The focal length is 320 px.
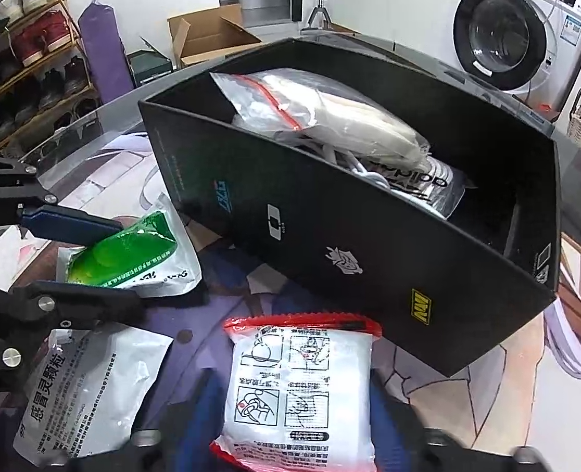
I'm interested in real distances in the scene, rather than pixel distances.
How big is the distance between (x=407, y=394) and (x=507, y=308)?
0.201 ft

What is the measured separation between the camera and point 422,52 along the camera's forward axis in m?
1.408

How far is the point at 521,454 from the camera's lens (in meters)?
0.052

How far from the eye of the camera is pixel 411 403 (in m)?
0.112

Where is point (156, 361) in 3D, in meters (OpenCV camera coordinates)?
(-0.058, 0.052, 0.121)

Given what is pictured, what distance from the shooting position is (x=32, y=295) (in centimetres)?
9.3

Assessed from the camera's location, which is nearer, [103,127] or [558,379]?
[558,379]

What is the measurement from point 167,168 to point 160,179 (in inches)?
2.24

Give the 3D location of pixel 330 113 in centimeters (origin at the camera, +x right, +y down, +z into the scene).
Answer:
(1.8, -5.5, 13.5)

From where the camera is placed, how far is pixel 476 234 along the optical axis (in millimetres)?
168

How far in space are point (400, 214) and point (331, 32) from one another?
95.15 inches

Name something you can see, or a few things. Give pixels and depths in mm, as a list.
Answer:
- red-edged packet [301,400]: 93 mm
- green pouch [124,255]: 148 mm
- white pouch [88,396]: 108 mm

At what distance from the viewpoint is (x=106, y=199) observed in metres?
0.194

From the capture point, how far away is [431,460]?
0.193 ft

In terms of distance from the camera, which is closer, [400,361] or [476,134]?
[400,361]

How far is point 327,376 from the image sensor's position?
9.8cm

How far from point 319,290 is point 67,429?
13.4cm
